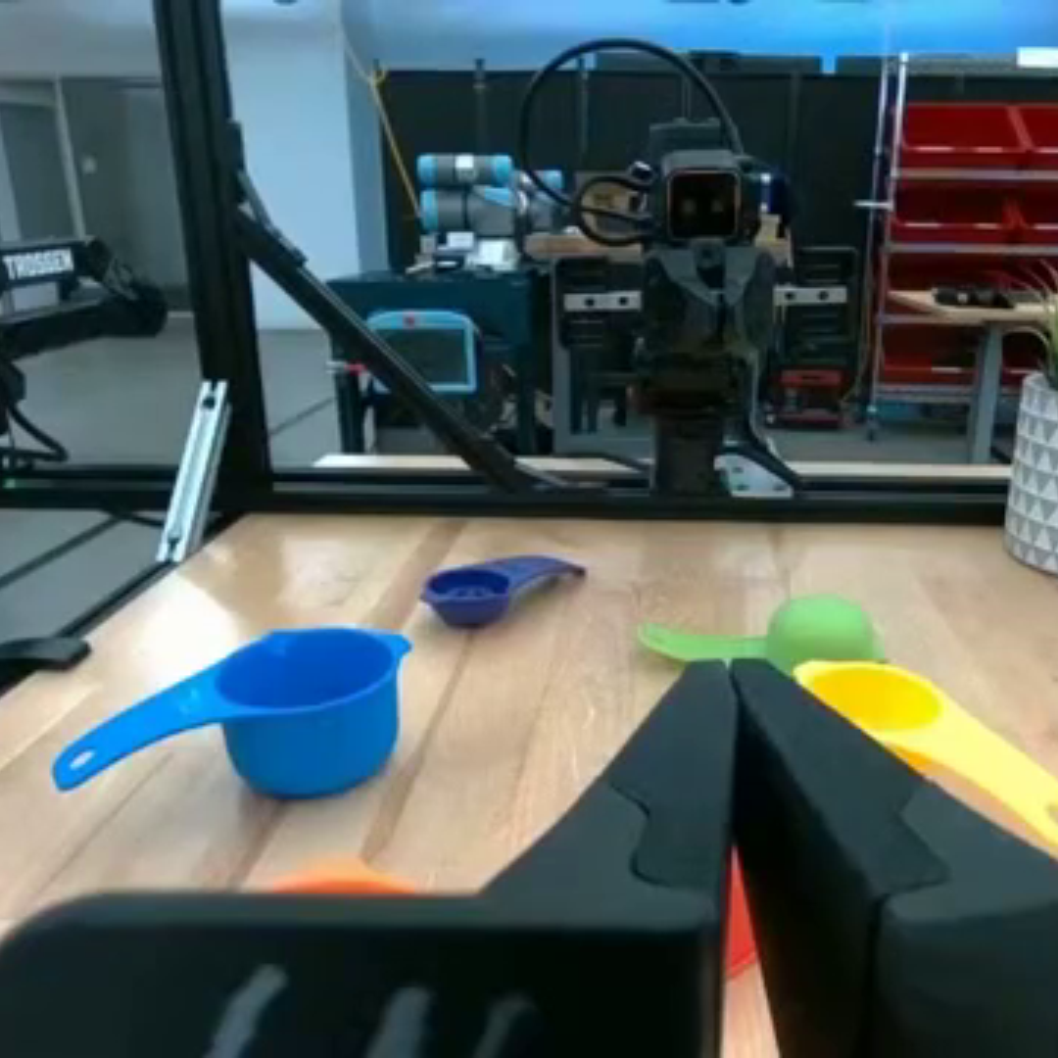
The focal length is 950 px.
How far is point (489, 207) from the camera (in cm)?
288.2
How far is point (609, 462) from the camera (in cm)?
84.7
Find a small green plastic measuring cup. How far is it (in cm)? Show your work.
Pixel: (818, 627)
Edges: (659, 652), (871, 625)
Apparent size = √((871 − 659)² + (652 − 625)²) = 214 px
Real size ≈ 11.5 cm
Distance = focal length × real size / apparent size = 950 × 11.5 / 214 = 51.1 cm
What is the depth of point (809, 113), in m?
3.96
